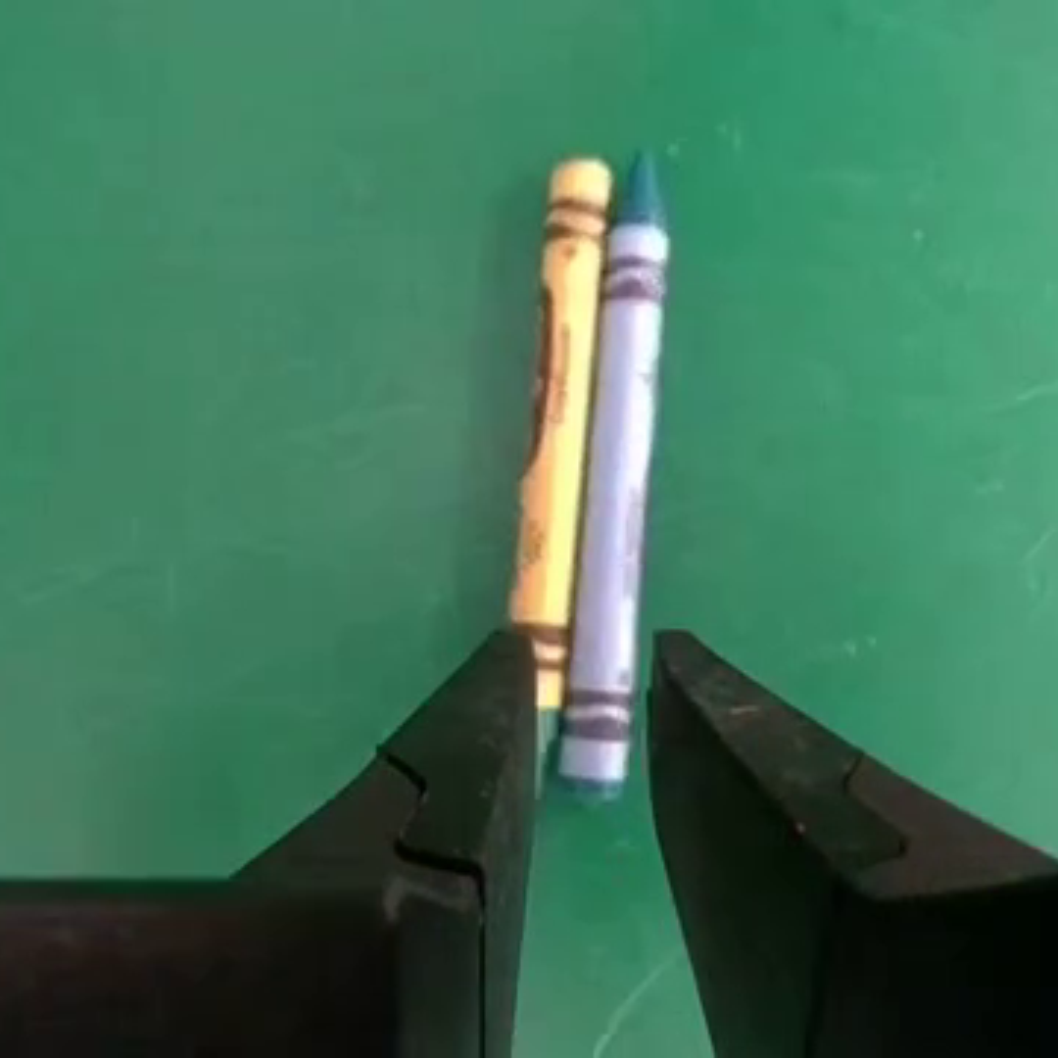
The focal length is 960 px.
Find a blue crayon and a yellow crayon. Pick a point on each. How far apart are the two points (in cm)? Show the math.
Blue crayon: pixel (603, 650), depth ~ 12.5 cm
Yellow crayon: pixel (577, 186), depth ~ 13.2 cm
Difference in the image plane ~ 6.3 cm
Depth difference = 13.2 - 12.5 = 0.7 cm
Distance = sqrt(difference in the image plane**2 + depth difference**2) = sqrt(6.3**2 + 0.7**2) = 6.3 cm
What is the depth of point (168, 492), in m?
0.13
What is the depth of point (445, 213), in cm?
14.1
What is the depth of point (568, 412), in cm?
12.8
